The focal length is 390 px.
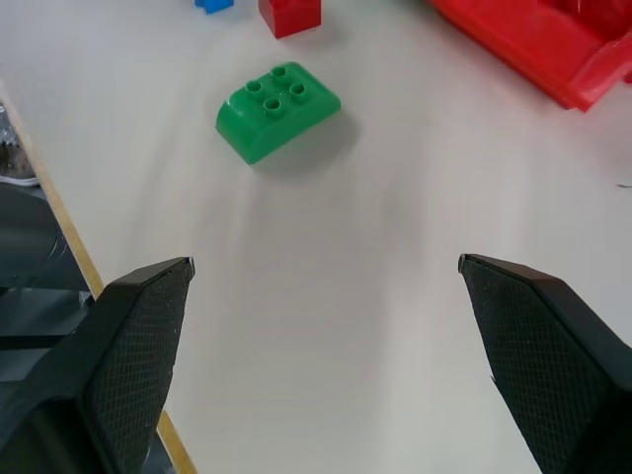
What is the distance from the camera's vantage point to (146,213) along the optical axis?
0.195 metres

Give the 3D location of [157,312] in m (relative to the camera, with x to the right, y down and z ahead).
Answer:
(-0.031, 0.016, 0.079)

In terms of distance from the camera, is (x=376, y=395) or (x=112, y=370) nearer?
(x=112, y=370)

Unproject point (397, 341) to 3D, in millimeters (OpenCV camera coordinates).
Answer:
(38, 46, 169)

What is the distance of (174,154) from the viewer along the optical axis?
214 mm

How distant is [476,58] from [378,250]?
0.141m

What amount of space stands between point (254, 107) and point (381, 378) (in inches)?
5.58

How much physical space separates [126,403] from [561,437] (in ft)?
0.238

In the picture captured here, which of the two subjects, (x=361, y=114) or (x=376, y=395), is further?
(x=361, y=114)

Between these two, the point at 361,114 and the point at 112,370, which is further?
the point at 361,114

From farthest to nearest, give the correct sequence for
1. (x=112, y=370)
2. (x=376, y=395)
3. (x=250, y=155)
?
1. (x=250, y=155)
2. (x=376, y=395)
3. (x=112, y=370)

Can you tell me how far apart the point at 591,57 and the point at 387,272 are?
0.142 m

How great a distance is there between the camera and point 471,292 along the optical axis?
0.327 feet

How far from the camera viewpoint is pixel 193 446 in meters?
0.145

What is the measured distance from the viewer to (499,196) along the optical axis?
19.7 cm

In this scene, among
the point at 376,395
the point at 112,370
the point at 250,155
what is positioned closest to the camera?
the point at 112,370

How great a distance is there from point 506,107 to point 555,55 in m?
0.034

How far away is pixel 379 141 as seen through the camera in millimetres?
213

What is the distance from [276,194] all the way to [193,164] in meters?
0.049

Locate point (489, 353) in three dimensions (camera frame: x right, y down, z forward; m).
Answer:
(0.041, 0.027, 0.090)

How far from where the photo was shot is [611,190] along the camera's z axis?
0.196 meters

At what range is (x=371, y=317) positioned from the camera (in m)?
0.174

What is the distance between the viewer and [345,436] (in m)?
0.147
